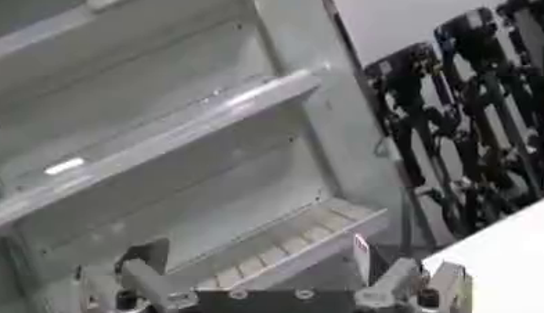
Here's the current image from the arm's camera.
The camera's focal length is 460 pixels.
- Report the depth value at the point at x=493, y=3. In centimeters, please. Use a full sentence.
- The estimated depth of the point at x=493, y=3 from the camera is 180.3cm.
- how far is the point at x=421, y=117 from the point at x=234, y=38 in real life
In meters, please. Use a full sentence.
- Between the point at x=234, y=38 and the point at x=421, y=117, the distance is 0.591m.
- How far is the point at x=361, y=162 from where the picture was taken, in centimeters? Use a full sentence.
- The range from the camera to the point at x=361, y=162 is 111.7cm.
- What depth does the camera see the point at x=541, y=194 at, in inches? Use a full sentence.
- From the lens, the point at x=541, y=194 is about 49.4in away.
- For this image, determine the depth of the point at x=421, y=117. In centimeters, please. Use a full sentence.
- The point at x=421, y=117 is at a depth of 121.1cm.
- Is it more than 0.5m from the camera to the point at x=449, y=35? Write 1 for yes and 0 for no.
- 1
